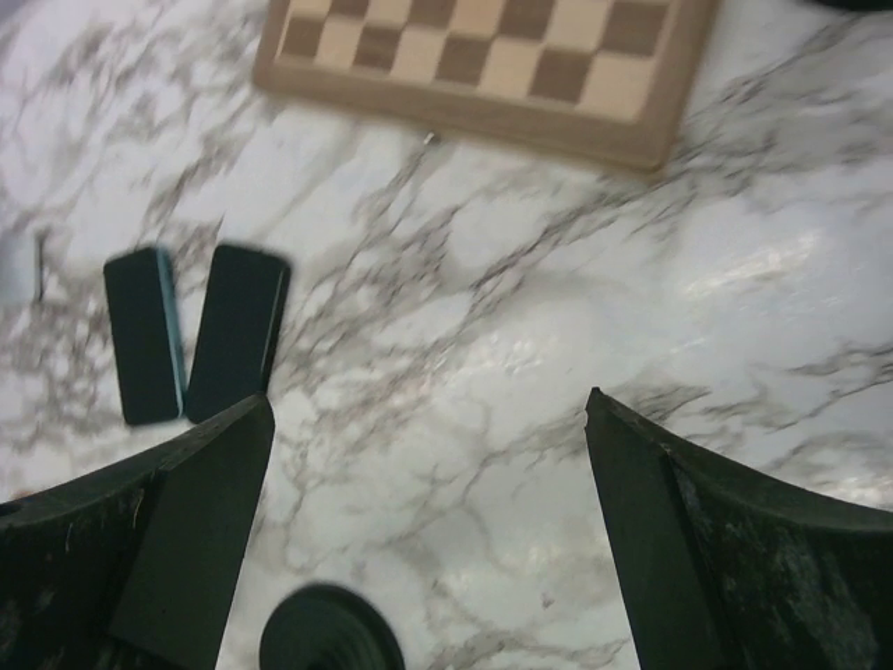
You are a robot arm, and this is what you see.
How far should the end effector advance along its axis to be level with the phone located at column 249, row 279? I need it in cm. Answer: Around 21.2 cm.
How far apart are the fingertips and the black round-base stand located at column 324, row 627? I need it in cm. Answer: Around 29.0 cm.
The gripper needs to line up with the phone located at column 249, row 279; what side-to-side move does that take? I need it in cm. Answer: 14.0 cm to the left.
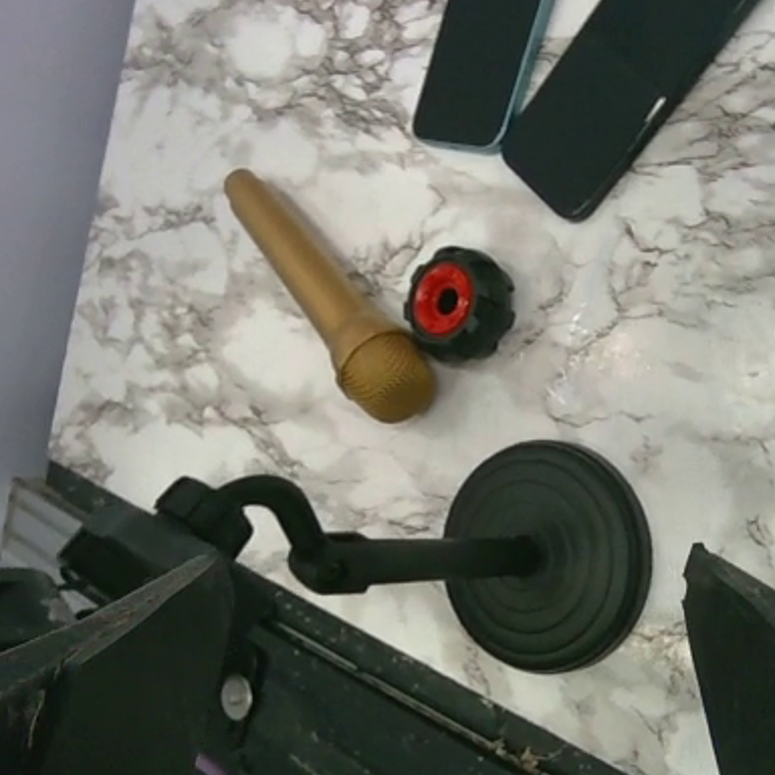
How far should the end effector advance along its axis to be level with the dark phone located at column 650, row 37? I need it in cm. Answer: Around 30.9 cm.
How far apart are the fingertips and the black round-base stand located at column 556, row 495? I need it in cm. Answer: Around 22.8 cm.
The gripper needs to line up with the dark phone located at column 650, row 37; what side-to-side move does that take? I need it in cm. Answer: 8.4 cm to the right.
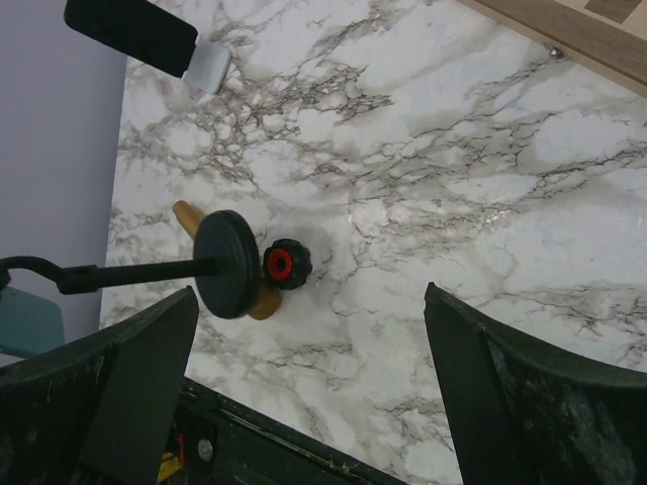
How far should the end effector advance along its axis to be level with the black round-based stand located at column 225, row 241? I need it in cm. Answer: Around 17.2 cm.
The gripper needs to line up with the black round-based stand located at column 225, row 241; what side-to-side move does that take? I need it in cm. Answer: 9.1 cm to the left.
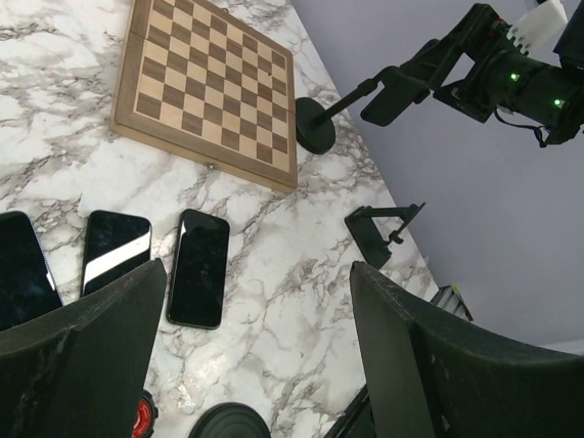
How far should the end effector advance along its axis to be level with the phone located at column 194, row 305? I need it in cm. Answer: Around 14.9 cm.
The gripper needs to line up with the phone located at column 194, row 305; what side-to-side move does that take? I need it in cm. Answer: 8.8 cm to the left.
